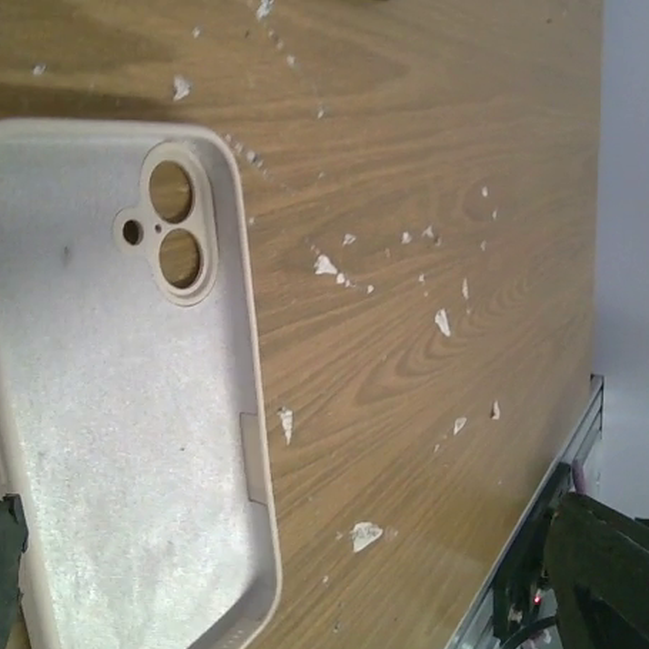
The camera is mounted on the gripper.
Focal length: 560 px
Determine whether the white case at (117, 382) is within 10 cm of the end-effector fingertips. yes
